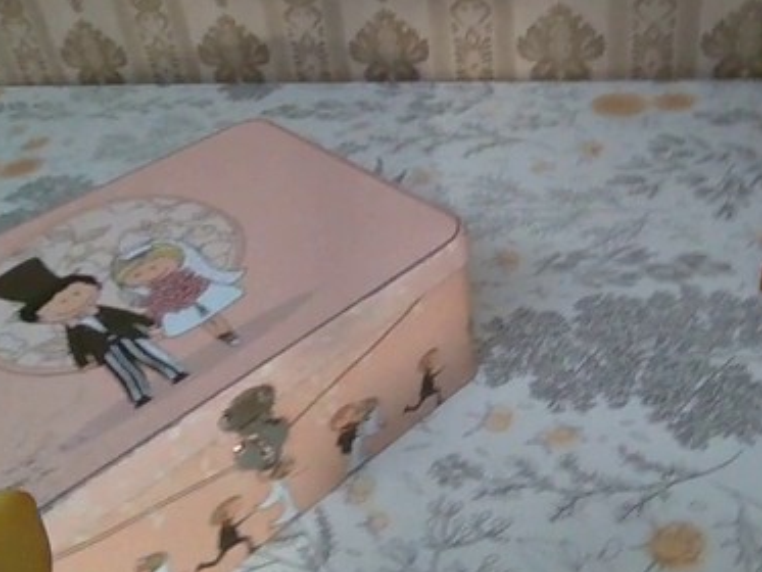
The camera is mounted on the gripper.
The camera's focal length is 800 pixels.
Input: The big pink square box near (172, 358), left or right of the fingertips, and how much (mm)? Roughly is fine.
Output: left 96
Input: If the gripper moves 380mm in the direction it points, is it still short of the big pink square box near (172, 358), or not?
Output: No
